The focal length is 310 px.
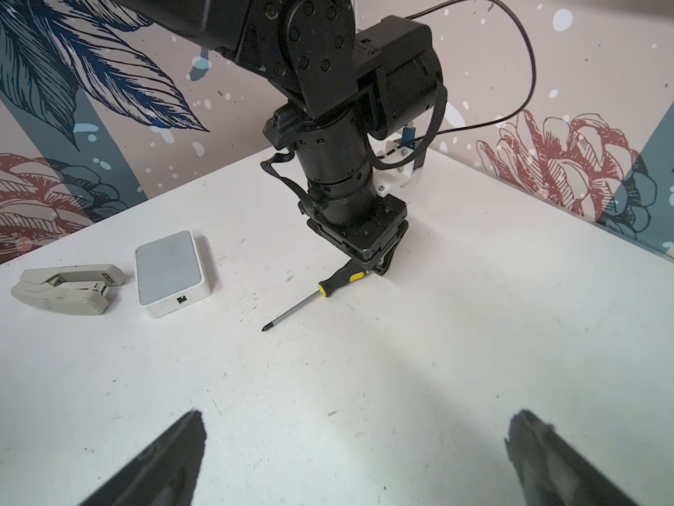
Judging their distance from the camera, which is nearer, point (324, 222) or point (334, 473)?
point (334, 473)

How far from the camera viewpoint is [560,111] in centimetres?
42.0

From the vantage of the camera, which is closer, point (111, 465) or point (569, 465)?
point (569, 465)

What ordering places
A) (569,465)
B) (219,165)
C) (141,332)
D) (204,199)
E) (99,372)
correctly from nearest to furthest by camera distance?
1. (569,465)
2. (99,372)
3. (141,332)
4. (204,199)
5. (219,165)

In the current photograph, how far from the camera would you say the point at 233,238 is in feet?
1.449

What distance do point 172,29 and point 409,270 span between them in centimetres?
31.0

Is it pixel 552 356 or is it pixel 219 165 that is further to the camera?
pixel 219 165

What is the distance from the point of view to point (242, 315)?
0.356m

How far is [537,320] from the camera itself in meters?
0.321

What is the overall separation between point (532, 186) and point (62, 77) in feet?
2.310

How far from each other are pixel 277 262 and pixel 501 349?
0.903 feet

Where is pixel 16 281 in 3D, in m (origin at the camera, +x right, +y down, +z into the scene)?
(-0.396, 0.033, 0.416)

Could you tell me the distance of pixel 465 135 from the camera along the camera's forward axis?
1.804ft

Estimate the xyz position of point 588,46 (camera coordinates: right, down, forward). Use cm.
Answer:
(32.2, -24.7, 36.7)

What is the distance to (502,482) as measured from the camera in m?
0.234

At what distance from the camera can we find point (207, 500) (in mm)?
247

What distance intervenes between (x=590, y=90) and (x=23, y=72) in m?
0.727

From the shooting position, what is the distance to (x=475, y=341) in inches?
12.30

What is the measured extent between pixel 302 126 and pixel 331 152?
0.026 metres

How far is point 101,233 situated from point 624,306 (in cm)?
67.9

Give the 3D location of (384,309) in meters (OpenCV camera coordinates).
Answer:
(0.055, 0.059, 0.347)

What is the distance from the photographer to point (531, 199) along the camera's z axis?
1.489 ft

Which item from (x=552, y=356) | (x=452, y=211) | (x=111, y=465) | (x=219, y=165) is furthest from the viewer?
(x=219, y=165)
